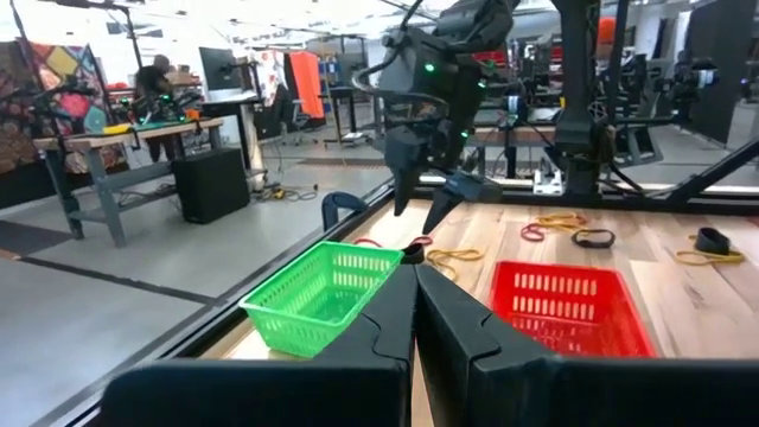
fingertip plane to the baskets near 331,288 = 31.6 centimeters
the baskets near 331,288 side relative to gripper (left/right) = Left
